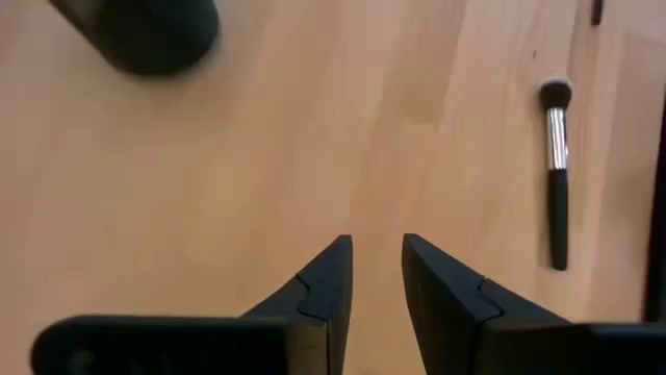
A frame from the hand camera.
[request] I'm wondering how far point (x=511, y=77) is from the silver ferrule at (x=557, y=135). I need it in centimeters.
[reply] 5.8
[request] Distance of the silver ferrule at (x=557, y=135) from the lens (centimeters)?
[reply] 26.2
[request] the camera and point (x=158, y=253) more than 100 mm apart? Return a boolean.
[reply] true
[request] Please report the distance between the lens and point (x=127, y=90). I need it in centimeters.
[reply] 21.5
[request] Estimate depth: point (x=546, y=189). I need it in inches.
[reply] 10.1
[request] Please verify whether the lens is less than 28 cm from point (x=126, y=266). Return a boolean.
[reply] true
